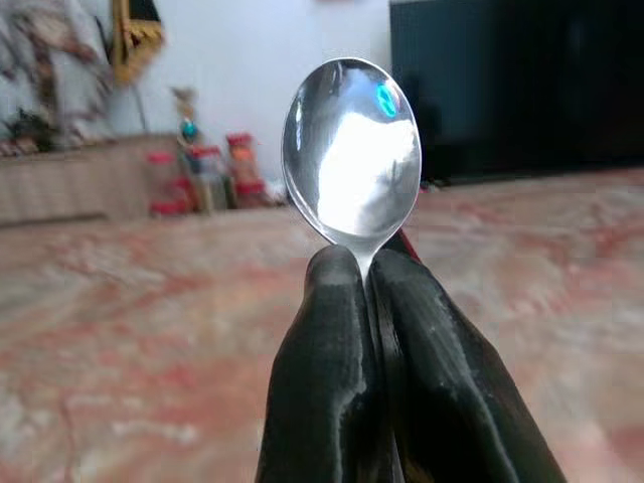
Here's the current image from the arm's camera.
distance between the spot at column 404, row 164 and the spoon at column 352, row 151: 0.016 metres
further back: the spot at column 17, row 40 or the spoon at column 352, row 151: the spot at column 17, row 40
depth at the spot at column 404, row 164: 0.120 metres
the spot at column 299, row 129 distance to camera: 0.116 metres
the spot at column 61, row 45 camera depth: 1.190 metres
the spot at column 638, row 357 depth estimate: 0.309 metres
the spot at column 516, row 364 depth: 0.317 metres
camera-to-spot at column 290, row 341 distance: 0.066 metres
